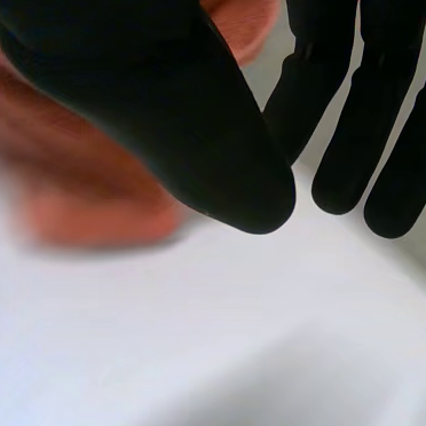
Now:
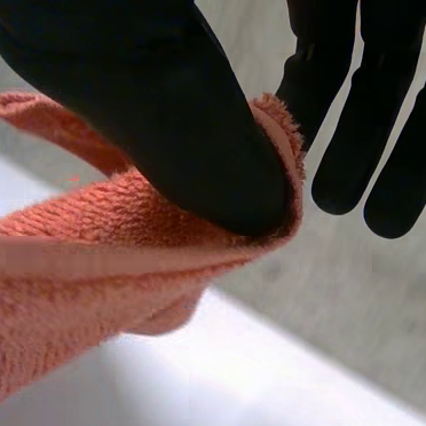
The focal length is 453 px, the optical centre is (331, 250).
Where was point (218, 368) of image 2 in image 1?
[398, 320]
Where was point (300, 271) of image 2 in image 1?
out of view
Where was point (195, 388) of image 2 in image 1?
[380, 333]
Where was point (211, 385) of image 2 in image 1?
[393, 334]
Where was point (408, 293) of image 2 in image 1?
out of view
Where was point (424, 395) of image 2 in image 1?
out of view
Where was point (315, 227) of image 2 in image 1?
out of view
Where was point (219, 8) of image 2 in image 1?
out of view
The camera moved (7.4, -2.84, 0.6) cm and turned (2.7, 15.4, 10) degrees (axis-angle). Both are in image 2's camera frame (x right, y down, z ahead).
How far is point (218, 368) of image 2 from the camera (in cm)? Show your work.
Same point in image 1: (398, 320)
Lens distortion: small
Without the rotation = (398, 320) rotated by (-2.7, -15.4, -10) degrees = (289, 339)
Parallax in x = 289 − 218 = 71 px
Pixels from centre = 289 − 331 = -42 px
Depth = (focal length × move right − pixels from centre × move ahead) ÷ parallax = (453 × 7.4 − (-42) × 0.6) ÷ 71 = (3352.2 − (-25.2)) ÷ 71 = 3377.4 ÷ 71 = 47.6 cm
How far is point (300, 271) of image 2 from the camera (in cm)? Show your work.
Same point in image 1: out of view, so can't triangulate
Depth by eye ≈ 62.8 cm
